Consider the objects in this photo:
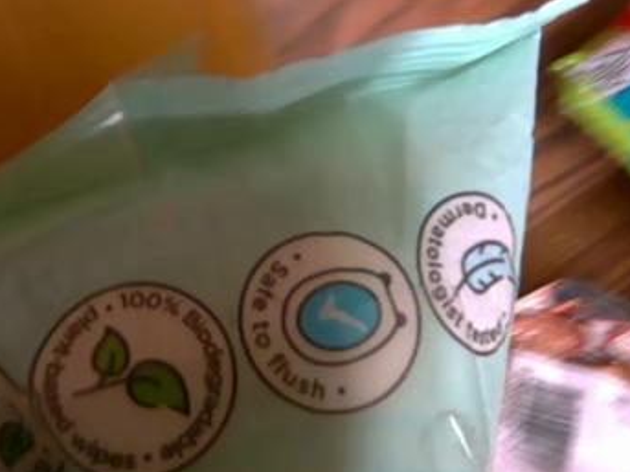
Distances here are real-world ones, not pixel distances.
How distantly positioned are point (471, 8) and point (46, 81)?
8.2 cm

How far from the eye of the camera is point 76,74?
0.102 meters

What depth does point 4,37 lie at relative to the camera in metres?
0.097

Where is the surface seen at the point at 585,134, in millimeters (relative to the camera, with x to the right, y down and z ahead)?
(62, -23, 141)

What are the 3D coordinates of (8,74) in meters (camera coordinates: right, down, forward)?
(-0.051, -0.027, 0.099)

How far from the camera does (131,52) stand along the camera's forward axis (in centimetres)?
10.4

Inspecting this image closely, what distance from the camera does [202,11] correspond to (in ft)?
0.348

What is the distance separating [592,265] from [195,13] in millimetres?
114

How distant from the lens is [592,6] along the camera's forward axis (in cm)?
13.1

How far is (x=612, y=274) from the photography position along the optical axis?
159 mm

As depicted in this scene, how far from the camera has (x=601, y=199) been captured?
0.149 metres

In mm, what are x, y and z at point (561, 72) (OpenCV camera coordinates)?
(52, -34, 130)

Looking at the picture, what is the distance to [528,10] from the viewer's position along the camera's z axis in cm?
12.6

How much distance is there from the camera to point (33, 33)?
0.098 meters
